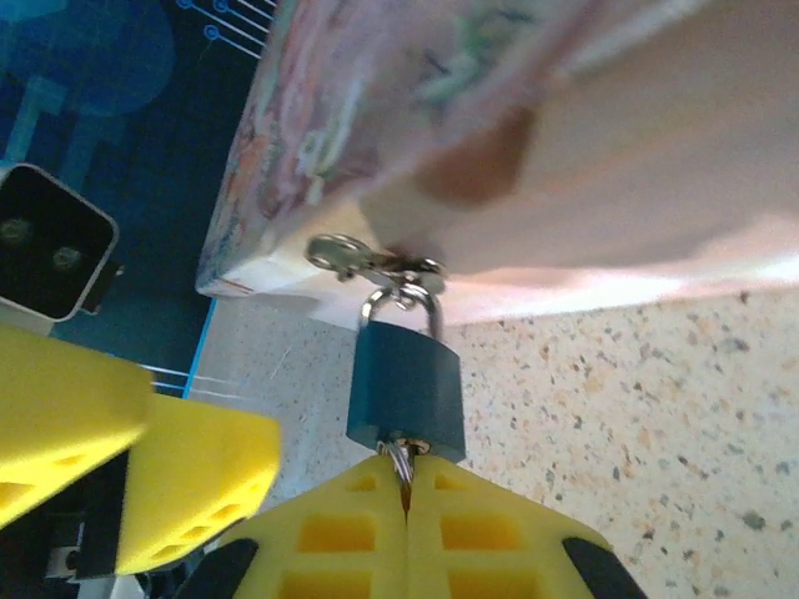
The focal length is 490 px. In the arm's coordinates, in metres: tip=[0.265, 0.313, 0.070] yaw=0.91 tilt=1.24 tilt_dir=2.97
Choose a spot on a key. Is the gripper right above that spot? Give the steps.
Key: pixel (400, 459)
Going straight down, the gripper lands at: (604, 509)
Error right in the image ≈ 0.005 m (measured parallel to the ground, though from here the point appears left of the landing spot)
Error up in the image ≈ 0.004 m
Image right, in the arm's axes = (cos(yaw), sin(yaw)) = (cos(0.91), sin(0.91)) = (0.614, 0.790)
Image up, in the arm's axes = (-sin(yaw), cos(yaw)) = (-0.790, 0.614)
Move = error right * image right + error up * image up = 0.005 * (0.614, 0.790) + 0.004 * (-0.790, 0.614) = (0.000, 0.006) m
Target = tip + move = (0.265, 0.313) + (0.000, 0.006) = (0.265, 0.319) m
Length of the move = sqrt(0.000^2 + 0.006^2) = 0.006 m
Lined up (within 0.02 m)? 0.006 < 0.02, so yes
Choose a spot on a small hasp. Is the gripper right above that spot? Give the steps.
Small hasp: pixel (373, 262)
Going straight down, the gripper lands at: (604, 509)
Error right in the image ≈ -0.009 m
Error up in the image ≈ 0.055 m
Image right, in the arm's axes = (cos(yaw), sin(yaw)) = (cos(0.91), sin(0.91)) = (0.614, 0.790)
Image up, in the arm's axes = (-sin(yaw), cos(yaw)) = (-0.790, 0.614)
Move = error right * image right + error up * image up = -0.009 * (0.614, 0.790) + 0.055 * (-0.790, 0.614) = (-0.049, 0.027) m
Target = tip + move = (0.265, 0.313) + (-0.049, 0.027) = (0.216, 0.340) m
Length of the move = sqrt((-0.049)^2 + 0.027^2) = 0.056 m
Lined up (within 0.02 m)? 0.056 >= 0.02, so no
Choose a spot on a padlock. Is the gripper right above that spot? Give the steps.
Padlock: pixel (403, 393)
Going straight down, the gripper lands at: (604, 509)
Error right in the image ≈ 0.007 m (measured parallel to the ground, though from here the point appears left of the landing spot)
Error up in the image ≈ 0.016 m
Image right, in the arm's axes = (cos(yaw), sin(yaw)) = (cos(0.91), sin(0.91)) = (0.614, 0.790)
Image up, in the arm's axes = (-sin(yaw), cos(yaw)) = (-0.790, 0.614)
Move = error right * image right + error up * image up = 0.007 * (0.614, 0.790) + 0.016 * (-0.790, 0.614) = (-0.008, 0.015) m
Target = tip + move = (0.265, 0.313) + (-0.008, 0.015) = (0.257, 0.328) m
Length of the move = sqrt((-0.008)^2 + 0.015^2) = 0.017 m
Lined up (within 0.02 m)? 0.017 < 0.02, so yes
